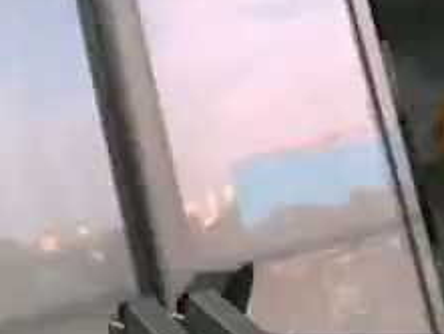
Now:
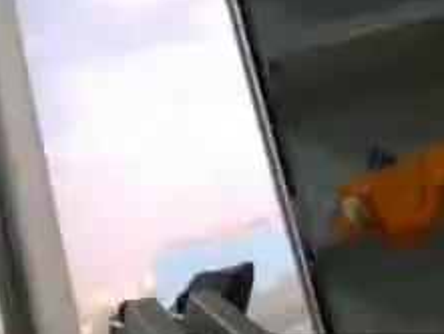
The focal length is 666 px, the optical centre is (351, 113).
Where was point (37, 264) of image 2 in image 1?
[150, 167]
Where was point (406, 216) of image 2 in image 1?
out of view
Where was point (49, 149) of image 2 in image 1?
[158, 61]
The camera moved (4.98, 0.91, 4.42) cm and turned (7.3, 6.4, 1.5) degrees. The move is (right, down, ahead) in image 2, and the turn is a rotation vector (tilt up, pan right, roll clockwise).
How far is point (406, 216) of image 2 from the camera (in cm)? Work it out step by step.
Match in image 1: out of view, so can't triangulate
Depth ≈ 108.6 cm
